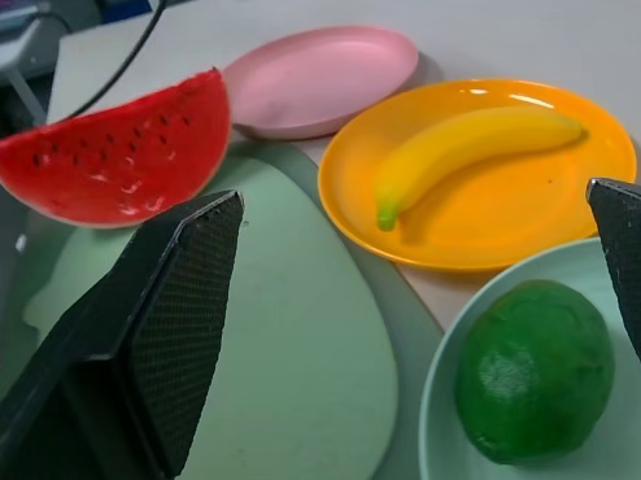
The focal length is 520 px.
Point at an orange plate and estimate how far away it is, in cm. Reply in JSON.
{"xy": [501, 210], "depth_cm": 30.4}
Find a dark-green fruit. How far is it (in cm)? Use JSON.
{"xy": [533, 385], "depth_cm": 17.6}
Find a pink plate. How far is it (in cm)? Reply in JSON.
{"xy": [302, 84], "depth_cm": 48.3}
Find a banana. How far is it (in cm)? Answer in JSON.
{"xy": [472, 136], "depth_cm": 33.4}
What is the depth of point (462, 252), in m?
0.280
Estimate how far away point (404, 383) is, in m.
0.227
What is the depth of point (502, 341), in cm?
18.7
